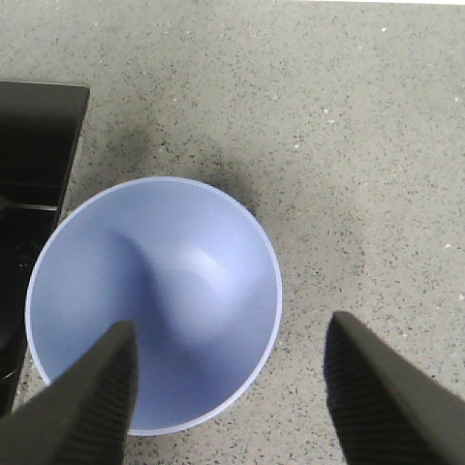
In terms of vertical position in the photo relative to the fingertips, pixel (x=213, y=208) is further up.
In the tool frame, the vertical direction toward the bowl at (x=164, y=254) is down.
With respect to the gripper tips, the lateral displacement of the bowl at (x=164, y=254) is 48 millimetres to the left.
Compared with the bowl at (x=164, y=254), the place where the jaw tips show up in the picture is lower.
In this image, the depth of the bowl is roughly 344 millimetres.
